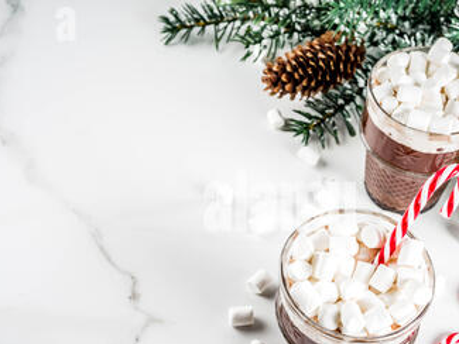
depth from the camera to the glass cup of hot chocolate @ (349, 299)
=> The depth is 48.2 centimetres.
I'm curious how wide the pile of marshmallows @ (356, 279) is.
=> About 8.0 centimetres across.
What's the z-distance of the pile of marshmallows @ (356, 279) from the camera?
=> It's about 49.0 centimetres away.
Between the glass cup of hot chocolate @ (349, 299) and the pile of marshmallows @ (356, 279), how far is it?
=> It's about 1.4 centimetres.
